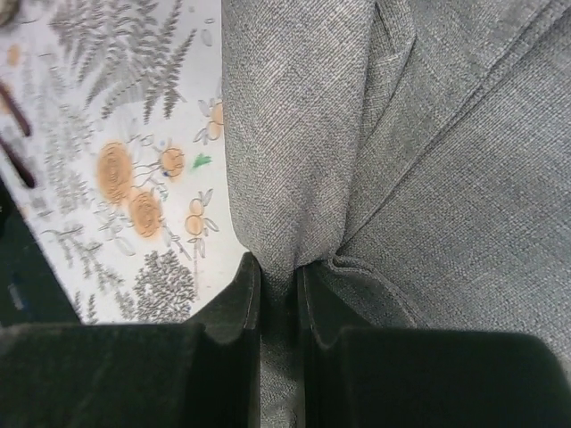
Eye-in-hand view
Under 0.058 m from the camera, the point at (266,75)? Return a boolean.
False
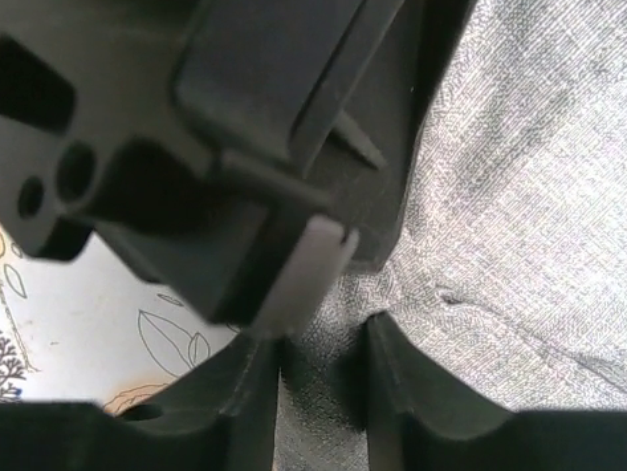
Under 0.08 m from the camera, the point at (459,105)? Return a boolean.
False
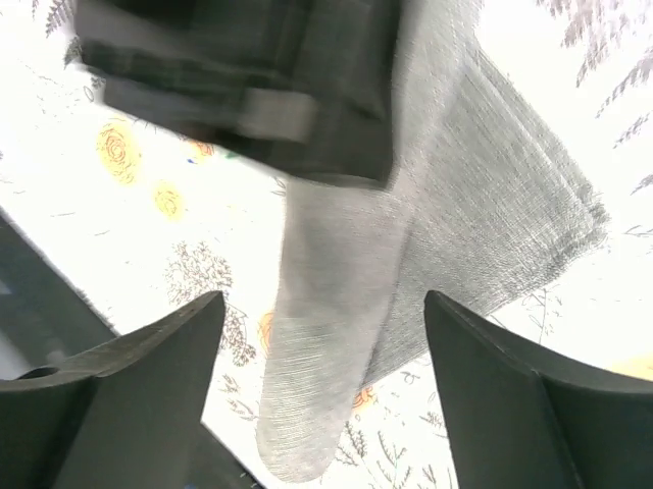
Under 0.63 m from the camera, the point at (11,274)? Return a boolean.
True
